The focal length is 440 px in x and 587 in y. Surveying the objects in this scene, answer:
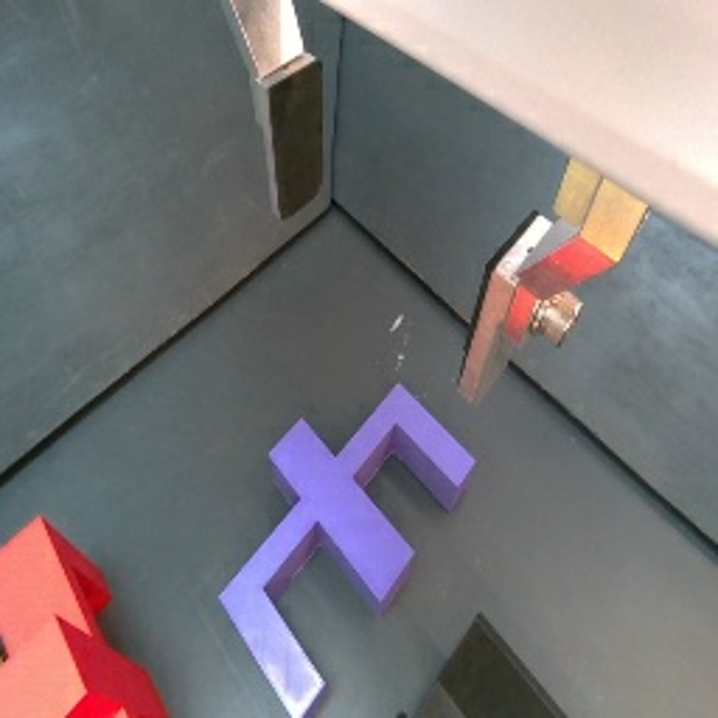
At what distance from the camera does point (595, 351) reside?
31.8cm

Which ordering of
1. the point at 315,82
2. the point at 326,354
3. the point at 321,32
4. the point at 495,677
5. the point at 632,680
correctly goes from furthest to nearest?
1. the point at 321,32
2. the point at 326,354
3. the point at 632,680
4. the point at 495,677
5. the point at 315,82

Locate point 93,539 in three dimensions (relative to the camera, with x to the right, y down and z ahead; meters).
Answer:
(-0.173, 0.090, 0.292)

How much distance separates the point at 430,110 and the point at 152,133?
9.15 inches

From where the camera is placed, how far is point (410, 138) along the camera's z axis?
1.299 feet

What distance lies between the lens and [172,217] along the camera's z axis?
355 mm

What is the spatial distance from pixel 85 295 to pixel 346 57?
29.0 cm

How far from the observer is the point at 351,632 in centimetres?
26.6

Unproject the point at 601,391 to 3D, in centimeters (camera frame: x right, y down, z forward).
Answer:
(18.2, 1.6, 31.7)

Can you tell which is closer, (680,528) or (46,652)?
(46,652)

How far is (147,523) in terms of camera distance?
0.30 m

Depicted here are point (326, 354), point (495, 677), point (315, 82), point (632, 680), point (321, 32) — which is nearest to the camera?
point (315, 82)

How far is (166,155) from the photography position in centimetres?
35.0

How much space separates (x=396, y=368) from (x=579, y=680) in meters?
0.20

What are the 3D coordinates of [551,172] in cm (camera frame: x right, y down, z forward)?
(15.4, -10.9, 33.5)

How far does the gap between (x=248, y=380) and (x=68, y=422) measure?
137 mm

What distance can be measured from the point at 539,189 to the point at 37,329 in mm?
381

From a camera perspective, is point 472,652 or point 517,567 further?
point 517,567

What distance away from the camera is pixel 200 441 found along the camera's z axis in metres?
0.33

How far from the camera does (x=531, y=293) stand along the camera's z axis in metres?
0.12

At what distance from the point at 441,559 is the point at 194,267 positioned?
0.848ft

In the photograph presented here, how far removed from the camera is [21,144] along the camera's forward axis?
0.30m

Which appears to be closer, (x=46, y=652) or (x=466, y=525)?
(x=46, y=652)
